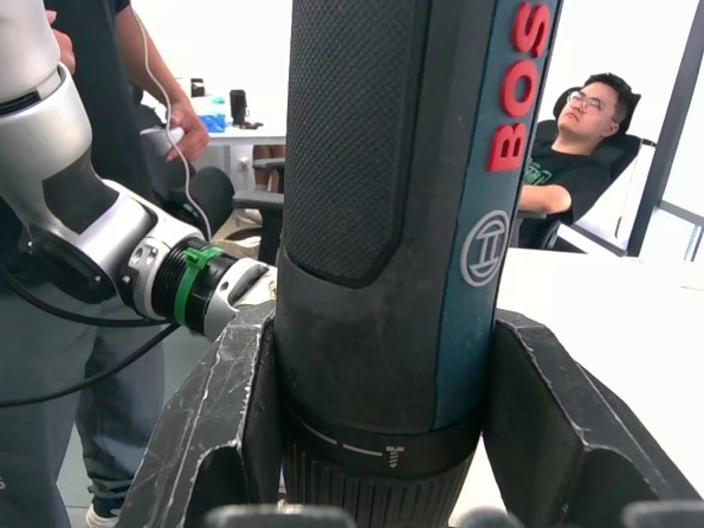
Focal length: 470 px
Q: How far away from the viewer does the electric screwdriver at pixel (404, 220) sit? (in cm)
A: Approx. 6 centimeters
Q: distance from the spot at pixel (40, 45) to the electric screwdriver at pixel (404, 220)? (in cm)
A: Approx. 26 centimeters
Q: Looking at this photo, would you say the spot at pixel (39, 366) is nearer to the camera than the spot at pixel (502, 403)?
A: No
